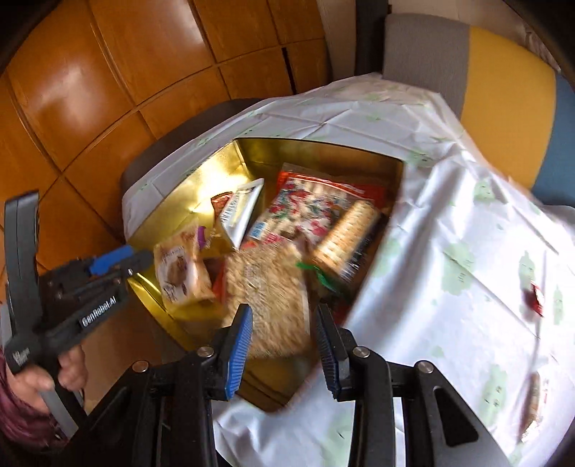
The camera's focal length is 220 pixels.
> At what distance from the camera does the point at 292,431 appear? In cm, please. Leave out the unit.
13.5
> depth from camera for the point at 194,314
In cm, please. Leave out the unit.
21.8
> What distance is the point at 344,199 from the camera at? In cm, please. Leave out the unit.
24.2
